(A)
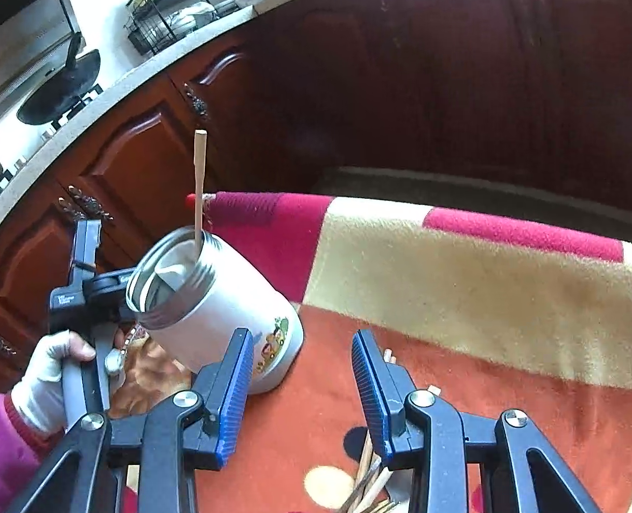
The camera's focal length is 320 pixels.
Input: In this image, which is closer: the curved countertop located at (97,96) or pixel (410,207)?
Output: Pixel (410,207).
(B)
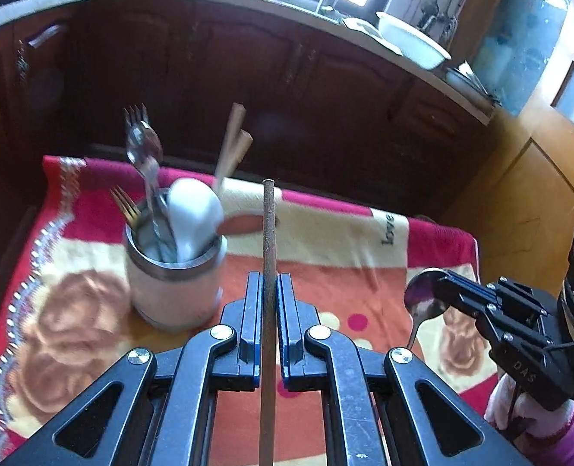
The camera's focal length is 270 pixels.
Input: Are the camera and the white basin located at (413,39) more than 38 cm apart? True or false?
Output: True.
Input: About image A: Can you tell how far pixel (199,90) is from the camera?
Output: Approx. 76.9 cm.
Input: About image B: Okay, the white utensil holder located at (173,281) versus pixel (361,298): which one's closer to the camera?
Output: The white utensil holder located at (173,281).
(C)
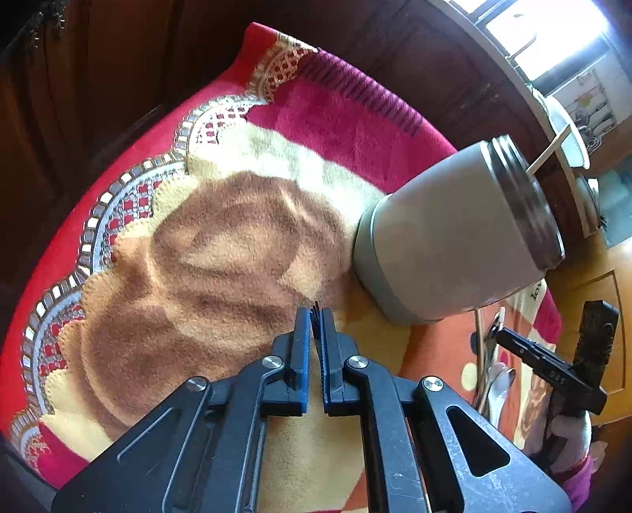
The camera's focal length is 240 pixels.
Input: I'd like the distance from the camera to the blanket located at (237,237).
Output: Approx. 14.2 cm.
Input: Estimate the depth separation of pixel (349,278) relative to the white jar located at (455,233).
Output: Approx. 5.9 cm.
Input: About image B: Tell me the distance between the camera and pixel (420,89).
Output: Approx. 82.6 cm.
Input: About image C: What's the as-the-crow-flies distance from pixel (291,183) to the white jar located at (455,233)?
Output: Approx. 11.5 cm.
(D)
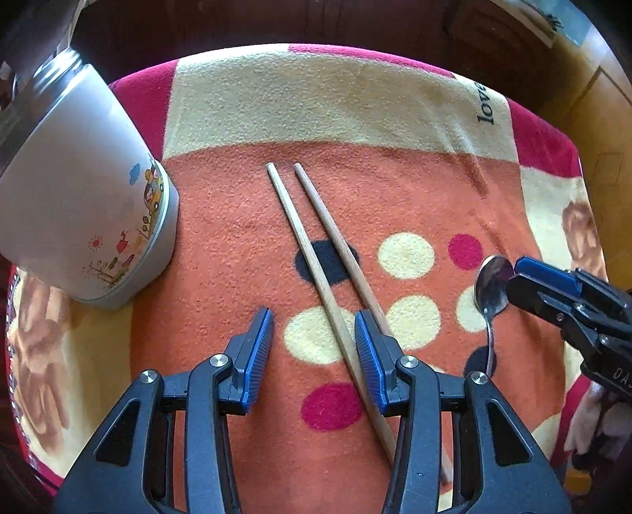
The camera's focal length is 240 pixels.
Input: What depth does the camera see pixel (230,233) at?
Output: Approx. 13.9 cm.
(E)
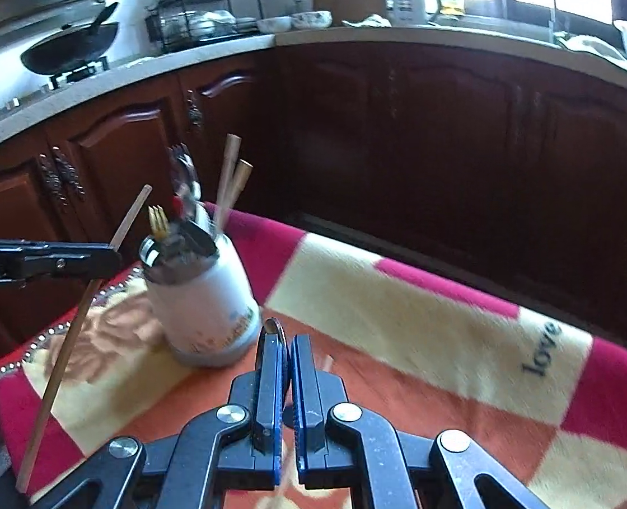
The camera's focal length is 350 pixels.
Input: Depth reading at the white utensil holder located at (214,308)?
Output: Approx. 29.8 cm.
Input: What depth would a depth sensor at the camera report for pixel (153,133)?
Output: Approx. 81.6 cm.
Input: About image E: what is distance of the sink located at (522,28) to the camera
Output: Approx. 91.0 cm.
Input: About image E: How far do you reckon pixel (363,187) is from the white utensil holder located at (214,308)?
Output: Approx. 94.5 cm.
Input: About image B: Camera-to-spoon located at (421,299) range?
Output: Approx. 18.2 cm.
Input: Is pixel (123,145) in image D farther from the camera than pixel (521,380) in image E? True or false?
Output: False.
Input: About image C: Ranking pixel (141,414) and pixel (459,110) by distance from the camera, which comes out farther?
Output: Pixel (459,110).
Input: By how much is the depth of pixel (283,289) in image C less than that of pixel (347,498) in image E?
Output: 8.0 cm.
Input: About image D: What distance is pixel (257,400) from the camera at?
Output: Approx. 10.8 cm.
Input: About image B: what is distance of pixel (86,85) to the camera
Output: Approx. 70.3 cm.
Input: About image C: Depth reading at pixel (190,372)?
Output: Approx. 10.4 cm.
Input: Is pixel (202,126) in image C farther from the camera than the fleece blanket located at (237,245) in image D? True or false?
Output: True.
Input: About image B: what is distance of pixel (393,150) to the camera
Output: Approx. 107.1 cm.
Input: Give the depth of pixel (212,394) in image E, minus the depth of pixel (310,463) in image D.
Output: 21.3 cm.
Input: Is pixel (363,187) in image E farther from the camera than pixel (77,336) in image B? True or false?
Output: True.
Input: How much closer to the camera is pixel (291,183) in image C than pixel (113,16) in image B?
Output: 35.7 cm.
